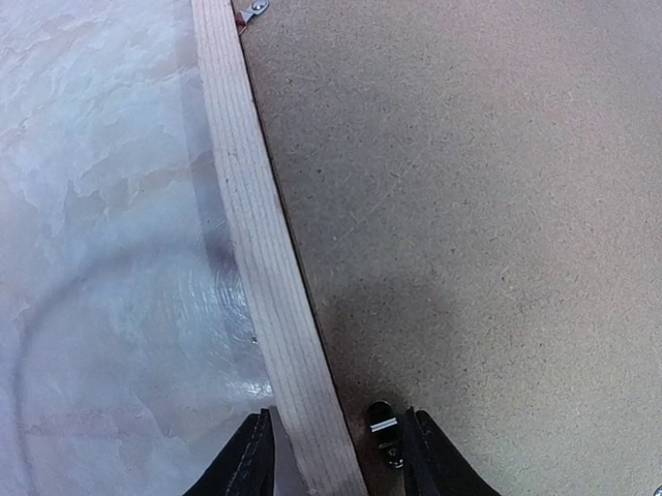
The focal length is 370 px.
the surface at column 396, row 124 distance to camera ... 114 millimetres
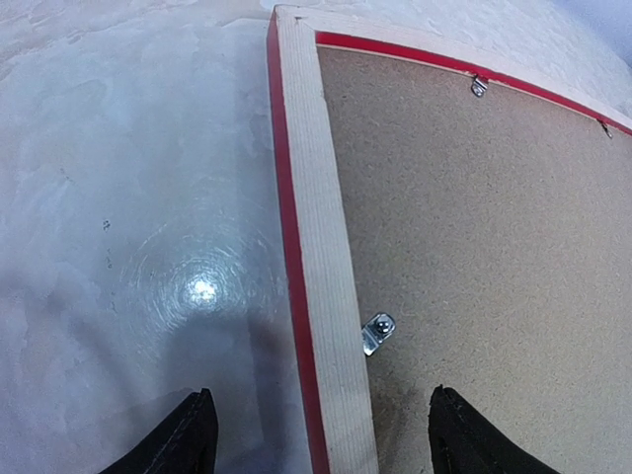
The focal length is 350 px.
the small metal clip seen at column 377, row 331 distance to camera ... 113 millimetres
